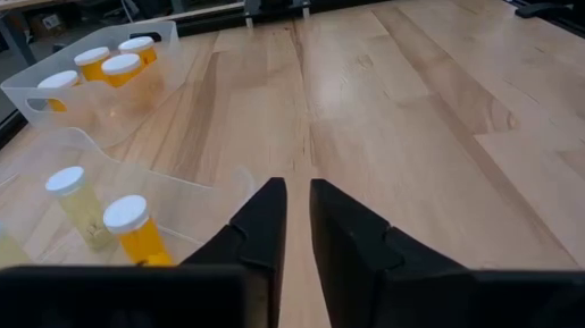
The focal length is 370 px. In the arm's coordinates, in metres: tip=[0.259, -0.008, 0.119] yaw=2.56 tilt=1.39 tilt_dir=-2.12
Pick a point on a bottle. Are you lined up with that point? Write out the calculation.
Bottle: at (68, 184)
Going straight down, the gripper lands: below the image
Error right in the image ≈ -0.164 m
Error up in the image ≈ 0.118 m
Image right, in the arm's axes = (cos(yaw), sin(yaw)) = (cos(2.56), sin(2.56)) = (-0.836, 0.549)
Image up, in the arm's axes = (-sin(yaw), cos(yaw)) = (-0.549, -0.836)
Move = error right × image right + error up × image up = -0.164 × (-0.836, 0.549) + 0.118 × (-0.549, -0.836) = (0.072, -0.189) m
New position = tip + move = (0.259, -0.008) + (0.072, -0.189) = (0.331, -0.197) m
Distance to move = √(0.072² + (-0.189)²) = 0.202 m
Lined up (within 0.02 m)? 0.202 ≥ 0.02, so no
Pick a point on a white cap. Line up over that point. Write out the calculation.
White cap: at (126, 212)
Going straight down, the gripper lands: below the image
Error right in the image ≈ -0.108 m
Error up in the image ≈ 0.081 m
Image right, in the arm's axes = (cos(yaw), sin(yaw)) = (cos(2.56), sin(2.56)) = (-0.836, 0.549)
Image up, in the arm's axes = (-sin(yaw), cos(yaw)) = (-0.549, -0.836)
Move = error right × image right + error up × image up = -0.108 × (-0.836, 0.549) + 0.081 × (-0.549, -0.836) = (0.046, -0.127) m
New position = tip + move = (0.259, -0.008) + (0.046, -0.127) = (0.305, -0.135) m
Distance to move = √(0.046² + (-0.127)²) = 0.135 m
Lined up before moving (within 0.02 m)? 0.135 ≥ 0.02, so no
